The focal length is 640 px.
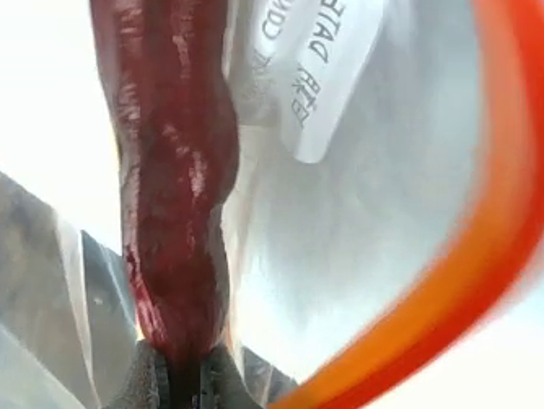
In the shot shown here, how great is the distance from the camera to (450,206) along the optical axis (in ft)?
0.559

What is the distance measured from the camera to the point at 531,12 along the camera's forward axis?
13.5cm

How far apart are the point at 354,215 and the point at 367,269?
0.018 m

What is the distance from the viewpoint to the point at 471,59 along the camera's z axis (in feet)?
0.486

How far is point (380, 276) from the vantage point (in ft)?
0.655

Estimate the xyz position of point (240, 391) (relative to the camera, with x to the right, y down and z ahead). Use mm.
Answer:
(-6, 32, 107)

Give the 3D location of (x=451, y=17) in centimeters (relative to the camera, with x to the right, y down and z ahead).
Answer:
(3.8, -4.0, 14.7)

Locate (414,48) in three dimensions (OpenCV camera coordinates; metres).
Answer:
(0.033, -0.036, 0.159)

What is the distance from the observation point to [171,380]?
115mm

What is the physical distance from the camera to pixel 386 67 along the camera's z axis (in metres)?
0.168

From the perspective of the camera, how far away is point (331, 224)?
0.205m

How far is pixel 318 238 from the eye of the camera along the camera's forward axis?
21.1 centimetres

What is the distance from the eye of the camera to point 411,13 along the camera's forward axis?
155 mm
